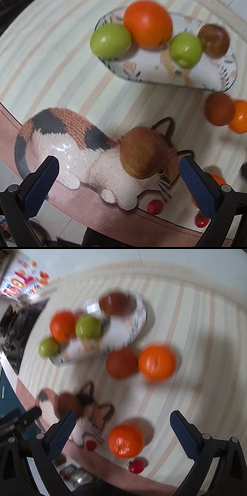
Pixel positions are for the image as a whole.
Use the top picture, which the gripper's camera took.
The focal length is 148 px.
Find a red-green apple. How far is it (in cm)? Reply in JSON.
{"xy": [145, 154], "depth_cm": 15.5}
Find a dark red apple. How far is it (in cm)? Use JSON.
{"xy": [215, 40], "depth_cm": 18.8}
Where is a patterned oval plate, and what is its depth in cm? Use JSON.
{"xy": [209, 77], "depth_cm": 22.8}
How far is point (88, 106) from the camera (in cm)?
22.5
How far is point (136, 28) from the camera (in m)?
0.183
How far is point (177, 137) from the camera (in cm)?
22.2
